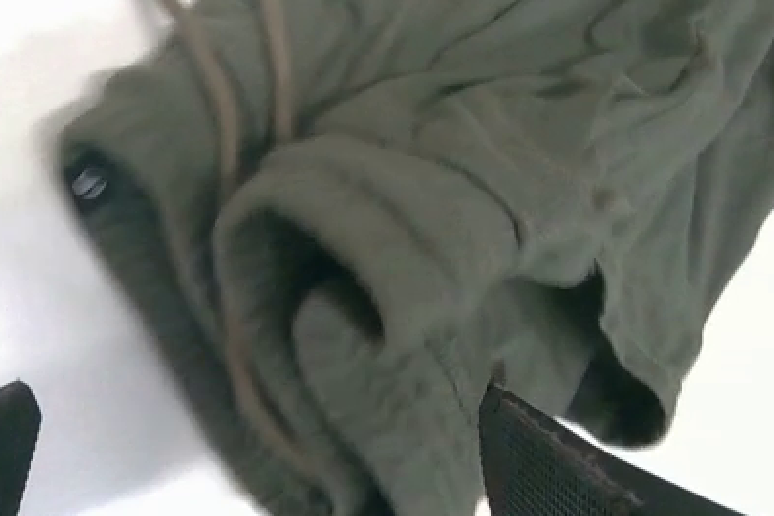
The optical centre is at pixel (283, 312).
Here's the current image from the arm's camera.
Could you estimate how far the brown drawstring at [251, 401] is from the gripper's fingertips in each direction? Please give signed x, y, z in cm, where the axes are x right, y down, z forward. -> (-0.3, 1.2, 7.9)
